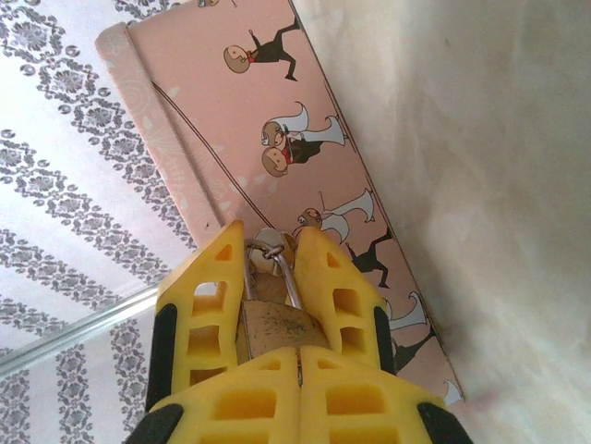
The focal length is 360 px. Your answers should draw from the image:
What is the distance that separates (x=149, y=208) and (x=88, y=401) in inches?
18.24

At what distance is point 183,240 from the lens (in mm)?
784

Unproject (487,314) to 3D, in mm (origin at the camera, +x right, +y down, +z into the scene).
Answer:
(63, 29, 118)

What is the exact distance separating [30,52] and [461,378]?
1.709 feet

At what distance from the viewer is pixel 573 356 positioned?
0.085 meters

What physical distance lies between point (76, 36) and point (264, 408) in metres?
0.489

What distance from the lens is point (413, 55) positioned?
92 mm

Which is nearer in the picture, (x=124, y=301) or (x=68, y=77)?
(x=68, y=77)

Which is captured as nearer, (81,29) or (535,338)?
(535,338)

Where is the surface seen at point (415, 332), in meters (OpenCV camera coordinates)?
(0.058, 0.052, 0.176)

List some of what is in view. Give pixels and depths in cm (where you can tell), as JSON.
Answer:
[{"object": "small silvery ring", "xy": [268, 249]}, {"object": "pink box", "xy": [231, 121], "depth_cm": 15.9}, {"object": "thin silvery shackle", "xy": [289, 280], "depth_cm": 12.5}, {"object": "padlock", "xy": [275, 328], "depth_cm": 10.6}, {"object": "worktop", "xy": [480, 185], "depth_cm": 9.0}]

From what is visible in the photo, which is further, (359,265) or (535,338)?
(359,265)

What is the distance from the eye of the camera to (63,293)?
75.4cm

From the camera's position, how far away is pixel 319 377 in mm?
72

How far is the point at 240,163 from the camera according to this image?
16.1cm

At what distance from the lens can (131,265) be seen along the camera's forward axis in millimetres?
778

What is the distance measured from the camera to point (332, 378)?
0.072 m

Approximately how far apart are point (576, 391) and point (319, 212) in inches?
4.25
